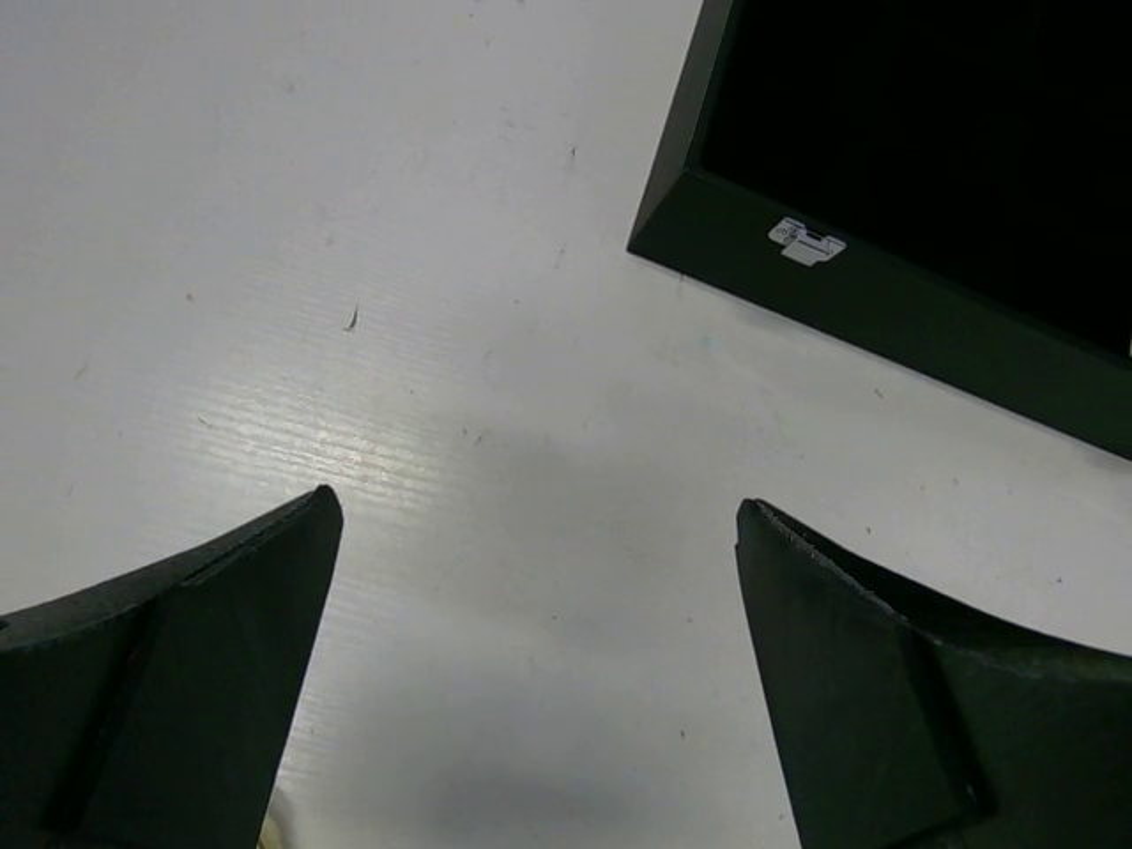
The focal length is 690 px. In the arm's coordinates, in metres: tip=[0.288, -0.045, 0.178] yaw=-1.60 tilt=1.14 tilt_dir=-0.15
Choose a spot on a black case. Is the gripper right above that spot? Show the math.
Black case: pixel (885, 301)
Where the gripper would land: (451, 557)
Gap right in the picture ≈ 0.193 m
Gap up in the picture ≈ 0.122 m
Picture right, in the arm's axes = (cos(yaw), sin(yaw)) = (cos(-1.60), sin(-1.60)) = (-0.029, -1.000)
Picture up, in the arm's axes = (-sin(yaw), cos(yaw)) = (1.000, -0.029)
Move = gap right × picture right + gap up × picture up = 0.193 × (-0.029, -1.000) + 0.122 × (1.000, -0.029) = (0.116, -0.197) m
Goal = tip + move = (0.288, -0.045) + (0.116, -0.197) = (0.404, -0.242) m
Distance to move = √(0.116² + (-0.197)²) = 0.229 m
Lined up (within 0.02 m)? 0.229 ≥ 0.02, so no
